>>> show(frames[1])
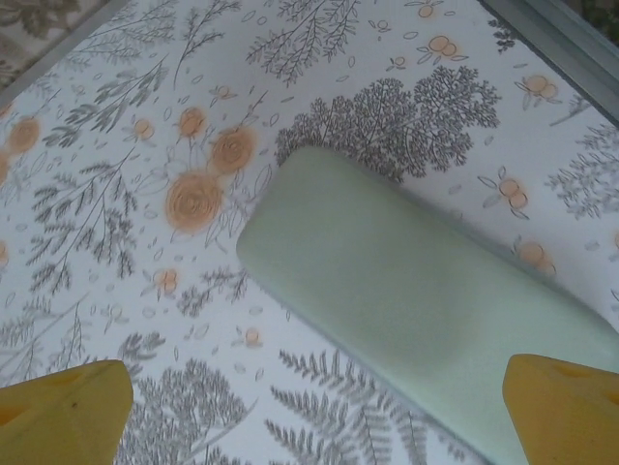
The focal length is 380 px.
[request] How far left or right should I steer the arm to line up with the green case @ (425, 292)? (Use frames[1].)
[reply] Right by 47 millimeters.
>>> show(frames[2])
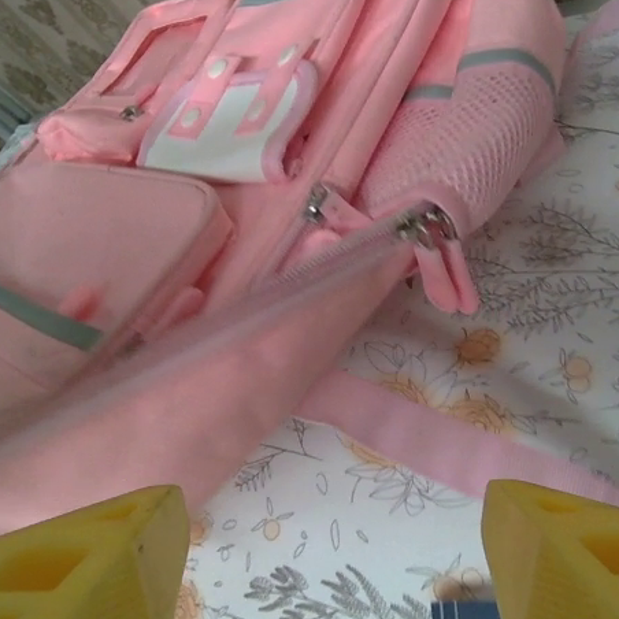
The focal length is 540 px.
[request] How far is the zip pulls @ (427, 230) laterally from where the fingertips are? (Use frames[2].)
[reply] Right by 32 millimeters.
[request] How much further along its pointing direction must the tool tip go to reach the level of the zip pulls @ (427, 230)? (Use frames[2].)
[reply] 100 millimeters.
